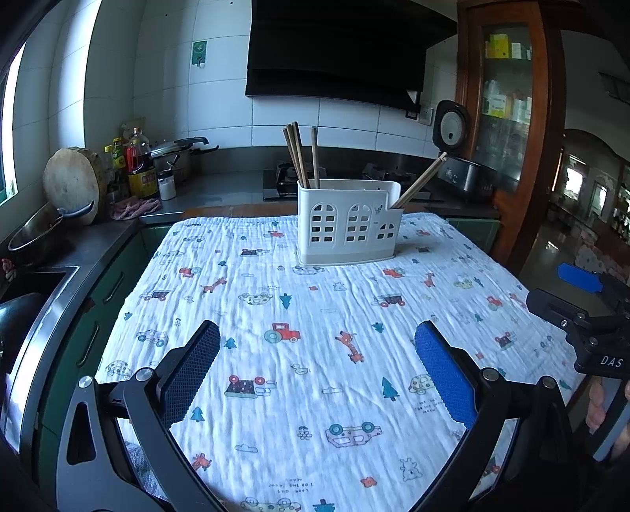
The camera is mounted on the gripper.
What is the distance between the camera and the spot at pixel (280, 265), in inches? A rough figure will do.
About 17 inches from the camera.

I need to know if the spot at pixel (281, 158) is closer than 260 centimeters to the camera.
yes

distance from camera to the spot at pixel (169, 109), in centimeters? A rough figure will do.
I'd say 87 centimeters.

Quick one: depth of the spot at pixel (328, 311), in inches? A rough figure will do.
13 inches from the camera.

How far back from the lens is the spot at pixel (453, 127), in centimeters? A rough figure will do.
It's about 105 centimeters away.

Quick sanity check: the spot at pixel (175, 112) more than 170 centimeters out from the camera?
no

